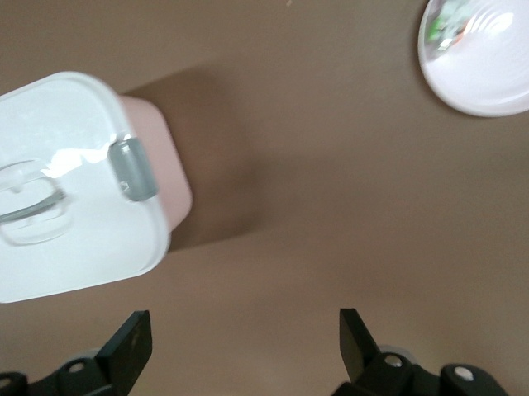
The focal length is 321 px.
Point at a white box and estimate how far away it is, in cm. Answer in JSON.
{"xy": [66, 206], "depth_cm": 36.5}
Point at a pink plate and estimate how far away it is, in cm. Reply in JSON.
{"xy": [488, 66], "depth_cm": 37.8}
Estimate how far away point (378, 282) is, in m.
0.482
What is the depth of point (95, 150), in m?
0.337
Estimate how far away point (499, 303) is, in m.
0.455
